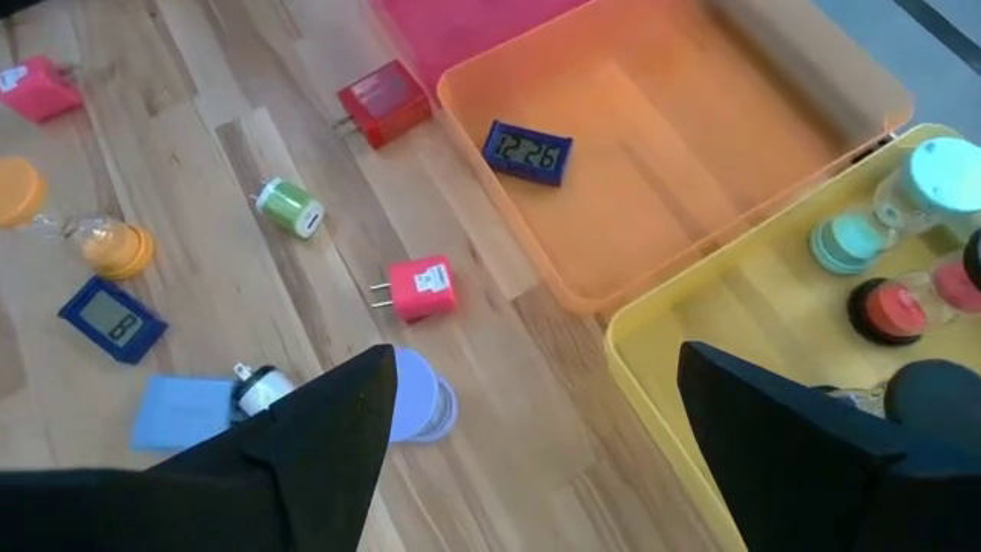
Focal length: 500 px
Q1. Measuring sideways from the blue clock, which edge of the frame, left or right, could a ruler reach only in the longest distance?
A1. right

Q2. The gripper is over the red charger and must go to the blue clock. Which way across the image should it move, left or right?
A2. left

